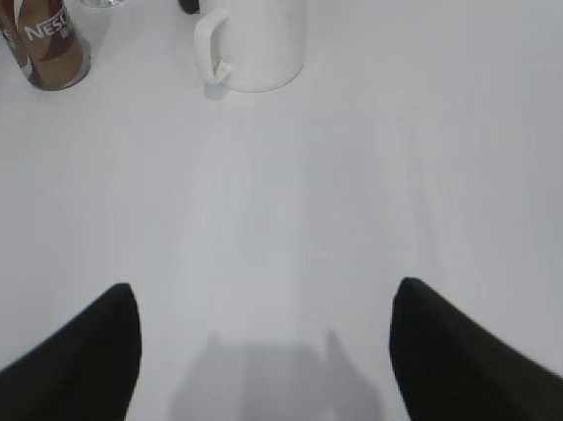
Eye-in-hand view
Question: Please report the distance between the fingertips and the cup near (249, 41). Report lengths in centimeters. Round it. Reply in plain English.
Answer: Looks like 31 cm.

Question: How much farther forward along the gripper's axis is the bottle near (37, 29) than the fingertips (centimeters)? Round it. Reply in plain English.
Answer: Something like 33 cm.

Question: Left or right: where is the bottle near (37, 29) relative to the jaws? Reply in plain English.
Answer: Left for the bottle near (37, 29).

Question: how far is the bottle near (37, 29) off the gripper line vertically in the hand cam
Report lengths in centimeters. Round it. Reply in plain English.
Answer: 5 cm up.

